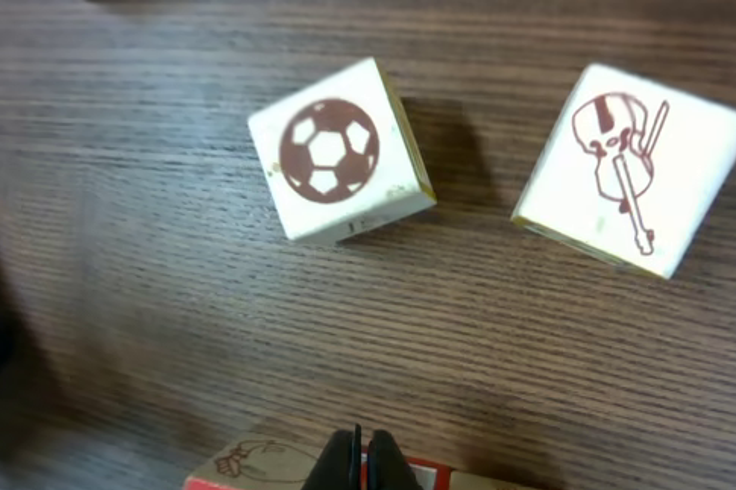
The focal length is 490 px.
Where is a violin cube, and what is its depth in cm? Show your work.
Location: (645, 143)
Opposite edges: (593, 254), (671, 88)
Size in pixels = √((671 − 593)² + (254 − 88)²) = 183 px
Physical size ≈ 3.1 cm
Distance from the camera = focal length × physical size ÷ size in pixels = 490 × 3.1 ÷ 183 = 8.3 cm
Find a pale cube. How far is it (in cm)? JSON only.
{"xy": [331, 135], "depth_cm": 10.0}
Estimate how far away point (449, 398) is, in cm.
12.7
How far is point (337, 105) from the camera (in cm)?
9.9
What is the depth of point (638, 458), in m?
0.12
